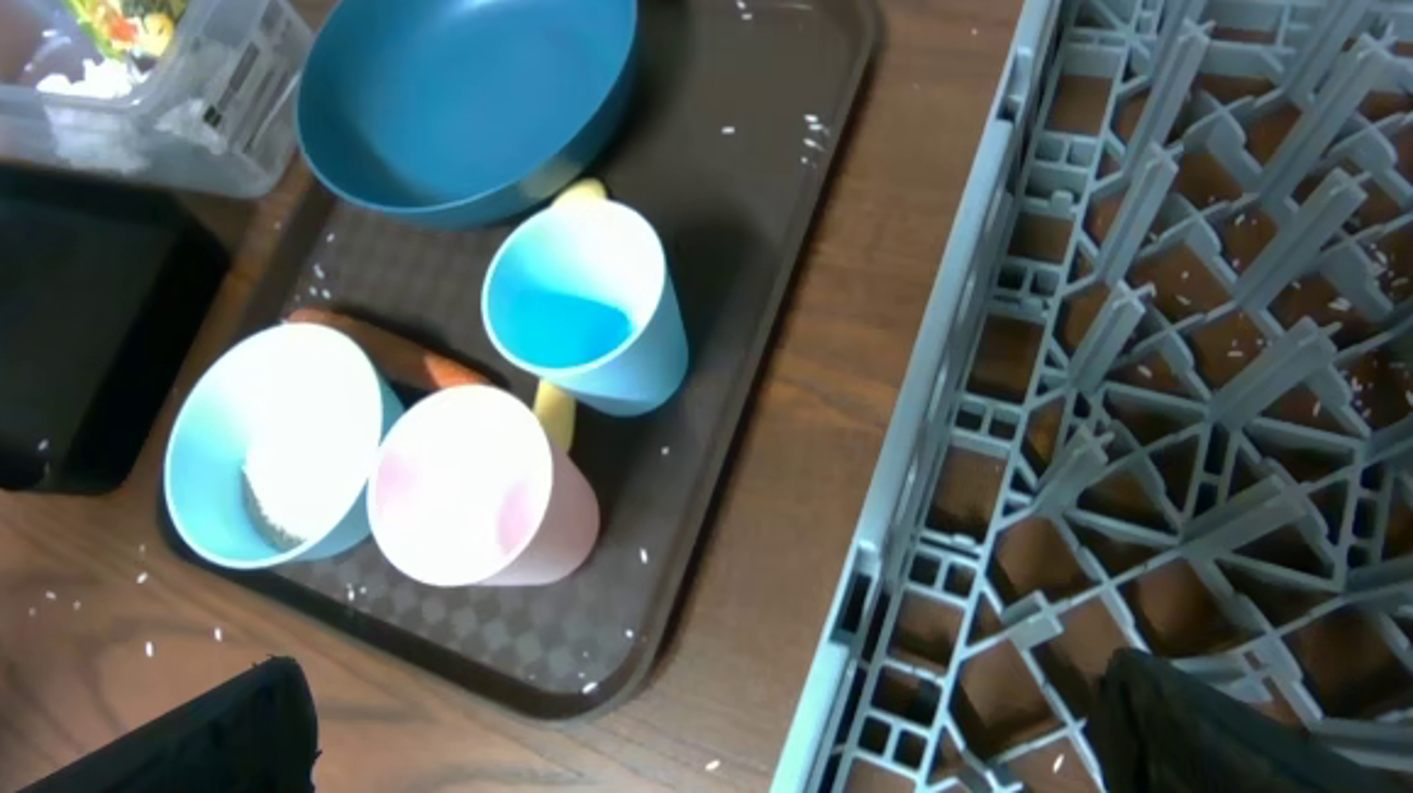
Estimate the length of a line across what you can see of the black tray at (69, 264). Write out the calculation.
Physical size ≈ 19.8 cm
Opposite edges: (29, 489), (77, 176)
Apparent size = √((77 - 29)² + (489 - 176)²) = 317 px
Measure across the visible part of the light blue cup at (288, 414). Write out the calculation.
Physical size ≈ 12.0 cm
Opposite edges: (246, 570), (313, 325)
Apparent size = √((313 - 246)² + (570 - 325)²) = 254 px
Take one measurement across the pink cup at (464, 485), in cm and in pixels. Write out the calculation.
Physical size ≈ 8.7 cm
Opposite edges: (372, 485), (589, 485)
Apparent size = 589 - 372 = 217 px
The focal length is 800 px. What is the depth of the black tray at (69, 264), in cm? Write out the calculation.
Depth = focal length · physical size / apparent size = 800 · 19.8 / 317 = 50.0 cm
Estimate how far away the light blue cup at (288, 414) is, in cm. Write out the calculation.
Depth = focal length · physical size / apparent size = 800 · 12.0 / 254 = 37.8 cm
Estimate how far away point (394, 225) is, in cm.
45.5
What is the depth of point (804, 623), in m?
0.334
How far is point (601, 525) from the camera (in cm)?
36.8
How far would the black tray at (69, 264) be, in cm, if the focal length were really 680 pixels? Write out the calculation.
Depth = focal length · physical size / apparent size = 680 · 19.8 / 317 = 42.5 cm
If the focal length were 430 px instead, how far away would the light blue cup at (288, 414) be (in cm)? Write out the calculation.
Depth = focal length · physical size / apparent size = 430 · 12.0 / 254 = 20.3 cm
